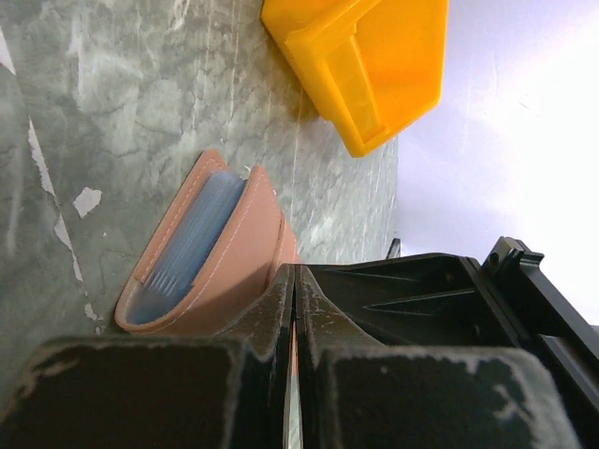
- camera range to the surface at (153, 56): 11.5 centimeters
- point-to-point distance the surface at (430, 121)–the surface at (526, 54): 16.3 centimeters
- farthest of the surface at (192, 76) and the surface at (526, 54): The surface at (526, 54)
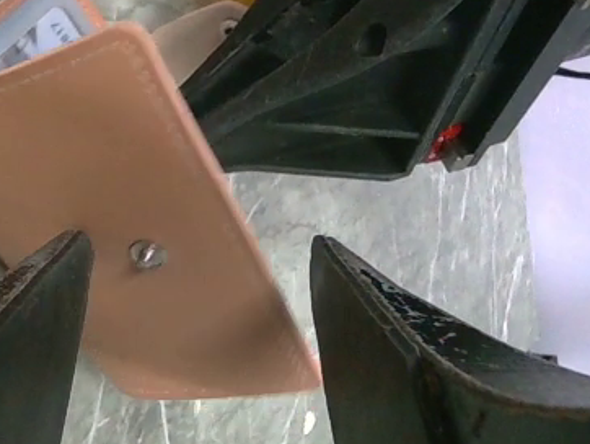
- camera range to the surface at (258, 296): 15.6 centimeters
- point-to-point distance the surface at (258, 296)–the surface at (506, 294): 47.3 centimeters
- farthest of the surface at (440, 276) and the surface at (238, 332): The surface at (440, 276)
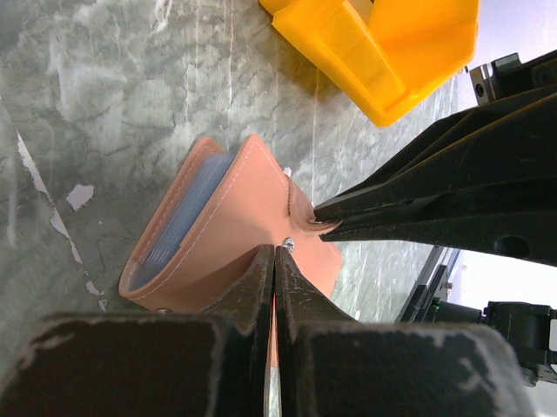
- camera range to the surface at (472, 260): 71.3 centimeters
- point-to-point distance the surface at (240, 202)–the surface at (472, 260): 72.6 centimeters
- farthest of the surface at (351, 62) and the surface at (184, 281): The surface at (351, 62)
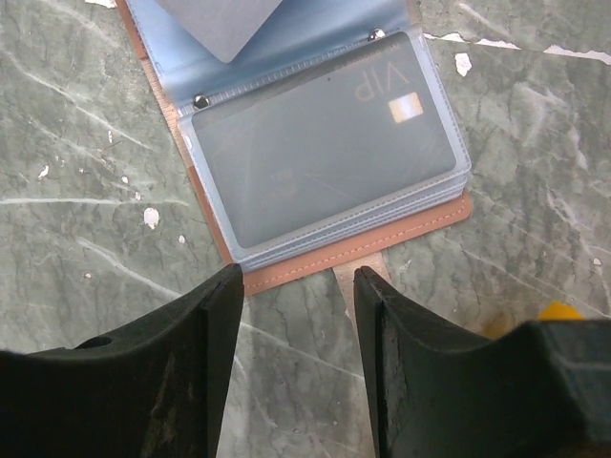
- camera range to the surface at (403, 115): 13.7 centimeters
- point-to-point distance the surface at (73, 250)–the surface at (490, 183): 17.8 centimeters
